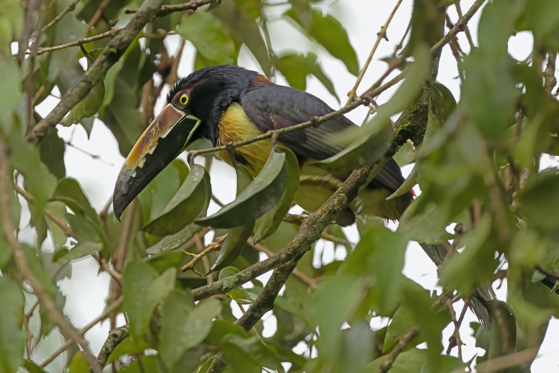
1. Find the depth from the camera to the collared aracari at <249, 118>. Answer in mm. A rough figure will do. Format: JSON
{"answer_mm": 825}
